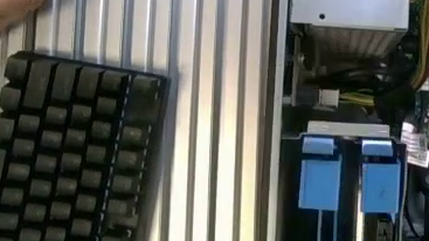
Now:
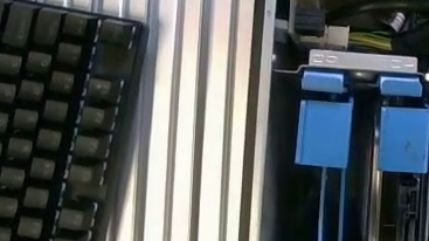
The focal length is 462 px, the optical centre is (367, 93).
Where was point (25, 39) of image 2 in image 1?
[69, 93]
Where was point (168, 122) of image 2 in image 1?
[188, 158]
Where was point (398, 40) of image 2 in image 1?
[379, 97]
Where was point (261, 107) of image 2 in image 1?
[272, 168]
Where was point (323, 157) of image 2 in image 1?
[319, 202]
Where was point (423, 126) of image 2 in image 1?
[395, 177]
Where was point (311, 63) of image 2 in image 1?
[309, 131]
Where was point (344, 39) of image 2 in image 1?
[335, 99]
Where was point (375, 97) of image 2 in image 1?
[359, 153]
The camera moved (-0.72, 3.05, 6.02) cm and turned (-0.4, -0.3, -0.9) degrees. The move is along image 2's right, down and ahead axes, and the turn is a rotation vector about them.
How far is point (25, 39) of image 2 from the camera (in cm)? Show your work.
Same point in image 1: (69, 93)
Lens distortion: too large to triangulate
Estimated depth ≈ 29.6 cm
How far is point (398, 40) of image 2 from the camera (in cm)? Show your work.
Same point in image 1: (379, 97)
Lens distortion: small
Without the rotation = (379, 97) rotated by (0.4, 0.3, 0.9) degrees = (381, 94)
Disparity in y = 94 - 40 = 54 px
Pixels from centre = 94 - 93 = 1 px
Depth = (focal length × move down - pixels from centre × move ahead) / disparity = (462 × 3.05 - 1 × 6.02) / 54 = (1409.1 - 6.02) / 54 = 1403.08 / 54 = 26.0 cm
